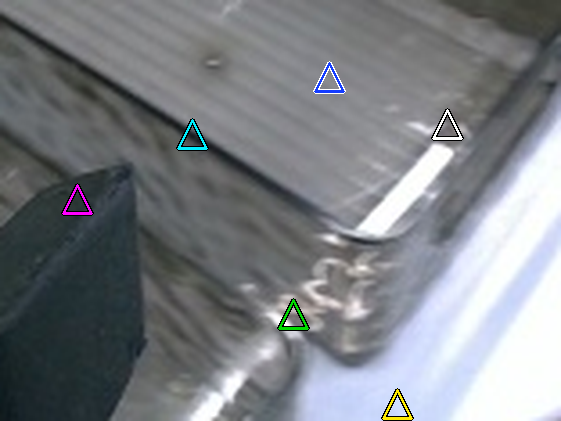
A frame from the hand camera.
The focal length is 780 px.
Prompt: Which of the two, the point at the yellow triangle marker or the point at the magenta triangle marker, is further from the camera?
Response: point at the yellow triangle marker

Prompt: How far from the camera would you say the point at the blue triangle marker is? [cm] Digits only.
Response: 31.9

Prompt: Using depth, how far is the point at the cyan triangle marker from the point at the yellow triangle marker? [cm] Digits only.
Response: 10.7

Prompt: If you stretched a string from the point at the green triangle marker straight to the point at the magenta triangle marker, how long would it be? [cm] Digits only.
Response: 16.8

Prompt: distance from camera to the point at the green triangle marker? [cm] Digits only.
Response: 25.1

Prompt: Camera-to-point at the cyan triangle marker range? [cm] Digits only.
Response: 20.8

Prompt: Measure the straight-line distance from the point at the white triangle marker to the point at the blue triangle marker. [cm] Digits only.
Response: 5.3

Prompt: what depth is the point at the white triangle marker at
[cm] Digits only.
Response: 30.3

